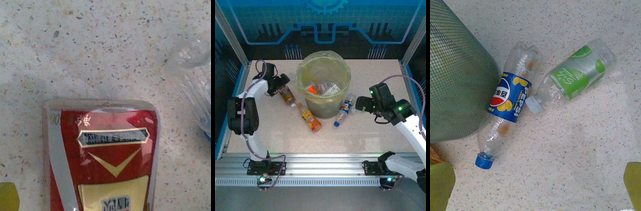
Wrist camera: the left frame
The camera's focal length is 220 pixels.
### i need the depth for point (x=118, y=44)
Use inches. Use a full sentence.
Measured from the camera, point (x=118, y=44) is 7.0 inches away.

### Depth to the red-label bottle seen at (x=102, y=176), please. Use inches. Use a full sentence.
Relative to the camera, the red-label bottle seen at (x=102, y=176) sits at a depth of 4.3 inches.

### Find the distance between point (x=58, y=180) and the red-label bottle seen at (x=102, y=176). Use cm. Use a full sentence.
The real-world distance between point (x=58, y=180) and the red-label bottle seen at (x=102, y=176) is approximately 2.2 centimetres.

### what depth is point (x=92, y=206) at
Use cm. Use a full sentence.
Point (x=92, y=206) sits 10.8 centimetres from the camera.

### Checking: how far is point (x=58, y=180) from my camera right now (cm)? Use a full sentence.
The z-distance from the camera to point (x=58, y=180) is 10.9 centimetres.

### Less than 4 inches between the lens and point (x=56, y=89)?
no

